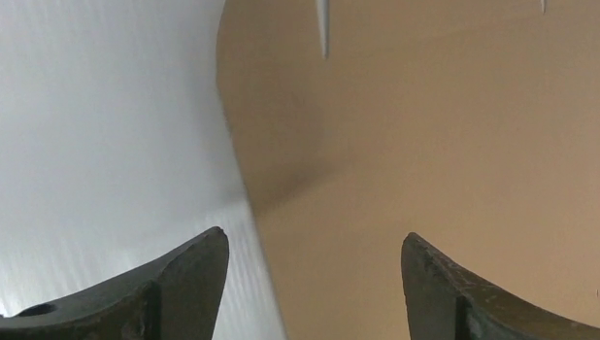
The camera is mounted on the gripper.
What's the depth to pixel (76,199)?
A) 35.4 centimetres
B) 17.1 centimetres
B
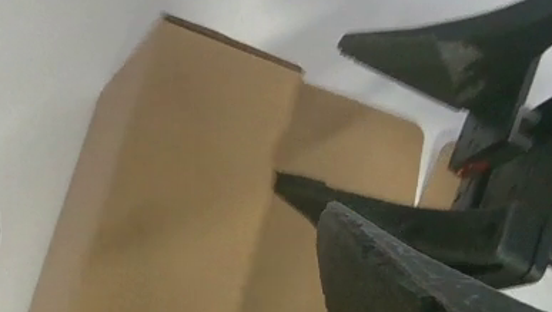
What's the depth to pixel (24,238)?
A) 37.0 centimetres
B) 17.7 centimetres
A
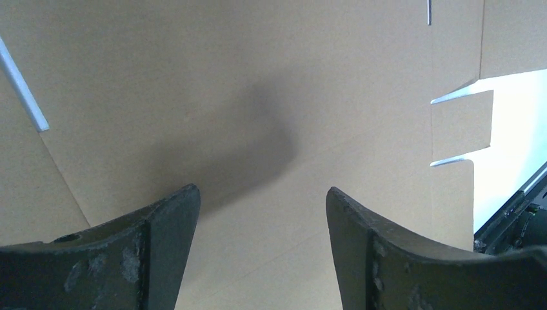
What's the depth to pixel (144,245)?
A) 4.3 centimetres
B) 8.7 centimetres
B
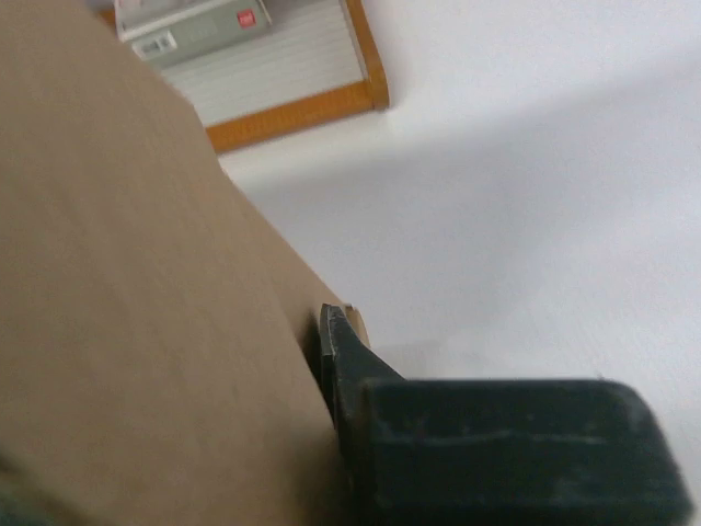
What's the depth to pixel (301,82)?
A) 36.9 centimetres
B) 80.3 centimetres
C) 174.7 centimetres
A
